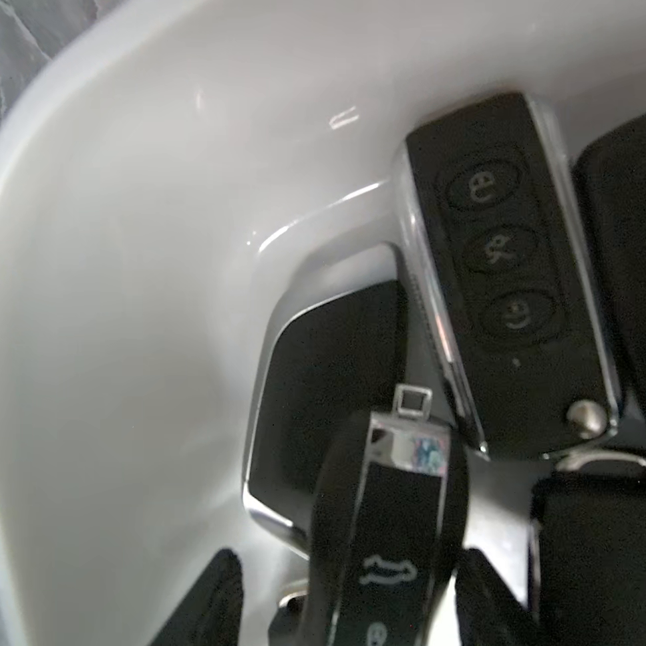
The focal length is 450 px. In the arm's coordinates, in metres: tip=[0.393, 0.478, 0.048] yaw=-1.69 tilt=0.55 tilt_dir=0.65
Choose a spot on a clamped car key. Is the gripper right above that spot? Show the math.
Clamped car key: at (391, 496)
Spot straight below the gripper: (331, 575)
Gap right in the image ~ 0.014 m
Gap up in the image ~ 0.020 m
Image right, in the arm's axes = (cos(yaw), sin(yaw)) = (cos(-1.69), sin(-1.69)) = (-0.119, -0.993)
Image up, in the arm's axes = (-sin(yaw), cos(yaw)) = (0.993, -0.119)
Move = gap right * image right + gap up * image up = 0.014 * (-0.119, -0.993) + 0.020 * (0.993, -0.119) = (0.018, -0.016) m
New position = tip + move = (0.393, 0.478) + (0.018, -0.016) = (0.411, 0.462) m
Distance to move = sqrt(0.018**2 + (-0.016)**2) = 0.024 m
Lined up (within 0.02 m)? 0.024 >= 0.02, so no
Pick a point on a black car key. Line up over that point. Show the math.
Black car key: at (494, 251)
Spot straight below the gripper: (331, 575)
Gap right in the image ~ 0.030 m
Gap up in the image ~ 0.063 m
Image right, in the arm's axes = (cos(yaw), sin(yaw)) = (cos(-1.69), sin(-1.69)) = (-0.119, -0.993)
Image up, in the arm's axes = (-sin(yaw), cos(yaw)) = (0.993, -0.119)
Move = gap right * image right + gap up * image up = 0.030 * (-0.119, -0.993) + 0.063 * (0.993, -0.119) = (0.059, -0.037) m
New position = tip + move = (0.393, 0.478) + (0.059, -0.037) = (0.452, 0.441) m
Distance to move = sqrt(0.059**2 + (-0.037)**2) = 0.070 m
Lined up before moving (within 0.02 m)? 0.070 >= 0.02, so no
